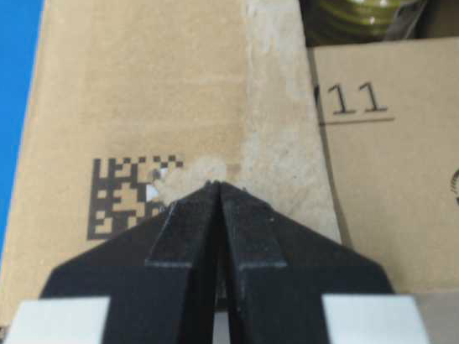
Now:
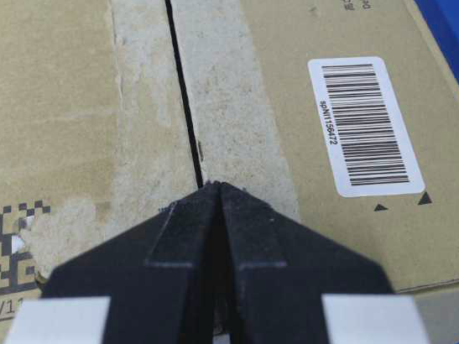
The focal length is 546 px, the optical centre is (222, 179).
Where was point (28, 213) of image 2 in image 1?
[161, 165]
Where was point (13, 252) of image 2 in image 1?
[148, 199]
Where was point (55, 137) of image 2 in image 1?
[188, 97]
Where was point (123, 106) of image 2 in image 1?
[253, 76]
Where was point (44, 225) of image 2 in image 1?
[177, 178]
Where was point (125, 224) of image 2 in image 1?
[254, 187]
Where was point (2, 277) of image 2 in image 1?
[137, 221]
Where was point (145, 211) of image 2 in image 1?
[274, 177]
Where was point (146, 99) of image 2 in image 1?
[275, 71]
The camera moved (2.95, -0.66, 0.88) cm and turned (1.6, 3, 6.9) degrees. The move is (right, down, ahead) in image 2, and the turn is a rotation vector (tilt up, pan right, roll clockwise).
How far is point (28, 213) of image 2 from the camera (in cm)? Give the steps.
Same point in image 1: (161, 165)
Lens distortion: small
Without the rotation = (161, 165) rotated by (-1.6, -3, -6.9) degrees = (132, 189)
Parallax in x = 132 - 28 = 104 px
Pixels from centre = 132 - 222 = -90 px
Depth = (focal length * move right - pixels from centre * move ahead) / parallax = (546 * 2.95 - (-90) * 0.88) / 104 = (1610.7 - (-79.2)) / 104 = 1689.9 / 104 = 16.2 cm
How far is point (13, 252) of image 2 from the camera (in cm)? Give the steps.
Same point in image 1: (148, 199)
Lens distortion: small
Without the rotation = (148, 199) rotated by (-1.6, -3, -6.9) degrees = (122, 225)
Parallax in x = 122 - 13 = 109 px
Pixels from centre = 122 - 222 = -100 px
Depth = (focal length * move right - pixels from centre * move ahead) / parallax = (546 * 2.95 - (-100) * 0.88) / 109 = (1610.7 - (-88)) / 109 = 1698.7 / 109 = 15.6 cm
